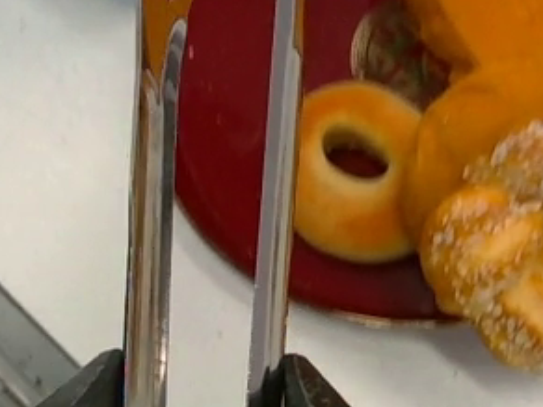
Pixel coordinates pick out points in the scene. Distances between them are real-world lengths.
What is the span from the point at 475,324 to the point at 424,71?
165mm

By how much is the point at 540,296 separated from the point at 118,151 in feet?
0.875

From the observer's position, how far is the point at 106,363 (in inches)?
5.11

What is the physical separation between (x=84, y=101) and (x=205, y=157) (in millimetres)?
97

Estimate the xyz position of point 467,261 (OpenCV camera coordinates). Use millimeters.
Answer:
(69, 21, 259)

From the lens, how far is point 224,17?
445mm

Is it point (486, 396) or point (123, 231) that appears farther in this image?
point (123, 231)

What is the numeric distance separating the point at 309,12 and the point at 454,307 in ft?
0.726

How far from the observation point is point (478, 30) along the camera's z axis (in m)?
0.360

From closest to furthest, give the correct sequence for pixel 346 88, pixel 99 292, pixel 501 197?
pixel 501 197
pixel 346 88
pixel 99 292

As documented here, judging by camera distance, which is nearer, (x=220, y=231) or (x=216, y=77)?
(x=220, y=231)

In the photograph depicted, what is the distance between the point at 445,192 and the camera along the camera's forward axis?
0.288 m

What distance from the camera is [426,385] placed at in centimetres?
36.2

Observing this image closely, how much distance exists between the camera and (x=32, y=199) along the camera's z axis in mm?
454

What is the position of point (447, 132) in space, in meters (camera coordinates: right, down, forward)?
(0.069, -0.027, 0.298)

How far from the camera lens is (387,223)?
0.348 meters

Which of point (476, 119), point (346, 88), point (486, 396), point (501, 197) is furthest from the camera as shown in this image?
point (346, 88)

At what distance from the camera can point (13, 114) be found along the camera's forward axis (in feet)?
1.558

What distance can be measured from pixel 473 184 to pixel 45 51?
1.054 feet

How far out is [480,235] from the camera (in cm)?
25.7

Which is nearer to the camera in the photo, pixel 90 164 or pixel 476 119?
pixel 476 119

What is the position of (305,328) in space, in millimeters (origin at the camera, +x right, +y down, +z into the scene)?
(18, 67, 387)

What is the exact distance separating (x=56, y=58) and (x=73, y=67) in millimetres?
15
